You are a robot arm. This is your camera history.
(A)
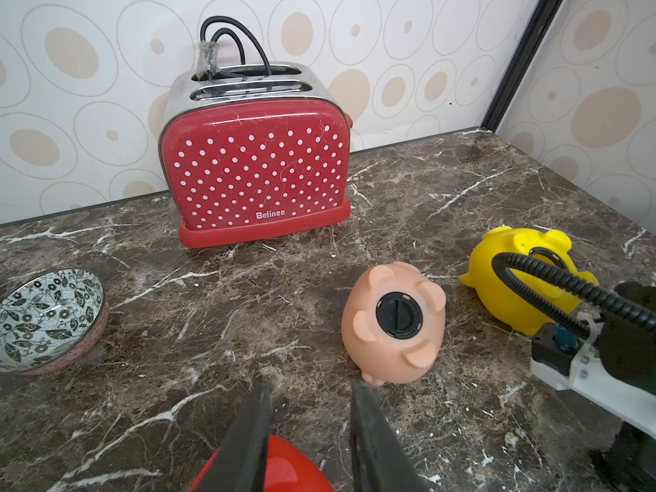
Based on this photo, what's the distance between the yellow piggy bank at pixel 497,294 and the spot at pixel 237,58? 0.482 metres
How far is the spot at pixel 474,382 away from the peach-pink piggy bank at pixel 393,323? 0.146 metres
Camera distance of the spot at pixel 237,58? 0.422 metres
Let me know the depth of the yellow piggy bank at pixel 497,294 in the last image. 0.343 metres
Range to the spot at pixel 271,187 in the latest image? 0.378 metres
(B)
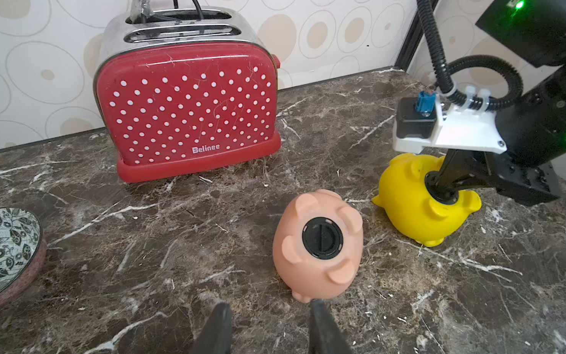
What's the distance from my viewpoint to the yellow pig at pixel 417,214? 0.347 metres
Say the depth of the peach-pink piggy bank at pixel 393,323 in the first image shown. 0.268 metres
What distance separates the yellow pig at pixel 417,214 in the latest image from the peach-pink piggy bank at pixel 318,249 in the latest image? 0.157 metres
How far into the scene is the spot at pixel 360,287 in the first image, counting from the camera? 0.289 metres
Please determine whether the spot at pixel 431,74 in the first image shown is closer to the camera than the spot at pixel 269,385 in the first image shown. No
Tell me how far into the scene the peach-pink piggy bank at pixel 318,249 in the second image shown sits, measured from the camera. 0.275 metres
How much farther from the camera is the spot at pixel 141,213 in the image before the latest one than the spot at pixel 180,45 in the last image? 0.152 metres
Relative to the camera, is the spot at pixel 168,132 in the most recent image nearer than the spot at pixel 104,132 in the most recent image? Yes
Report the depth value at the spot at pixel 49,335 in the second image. 0.272 metres
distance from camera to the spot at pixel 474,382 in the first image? 0.331 metres
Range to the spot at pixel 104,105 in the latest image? 0.310 metres
